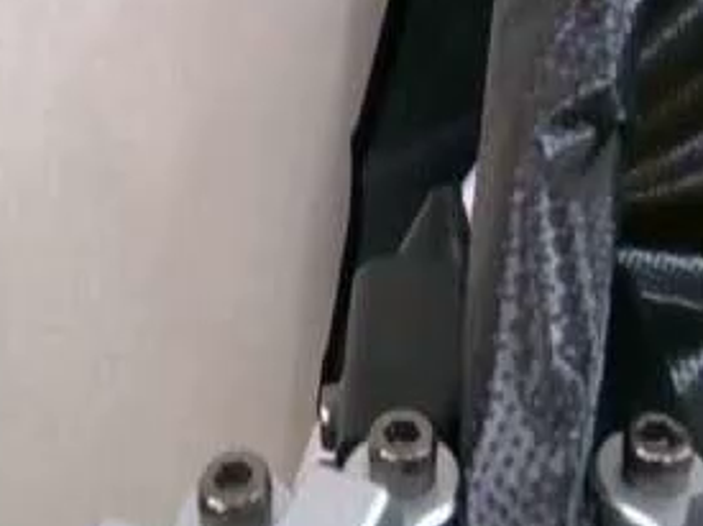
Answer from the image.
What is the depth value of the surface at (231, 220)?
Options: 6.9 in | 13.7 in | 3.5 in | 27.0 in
13.7 in
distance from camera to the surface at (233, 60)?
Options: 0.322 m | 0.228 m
0.322 m
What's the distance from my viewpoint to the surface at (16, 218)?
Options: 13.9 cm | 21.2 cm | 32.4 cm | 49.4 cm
32.4 cm
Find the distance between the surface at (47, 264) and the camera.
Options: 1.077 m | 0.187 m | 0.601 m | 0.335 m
0.335 m
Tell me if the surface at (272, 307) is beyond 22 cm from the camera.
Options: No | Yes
Yes
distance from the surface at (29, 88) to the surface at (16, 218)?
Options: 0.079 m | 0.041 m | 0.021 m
0.041 m
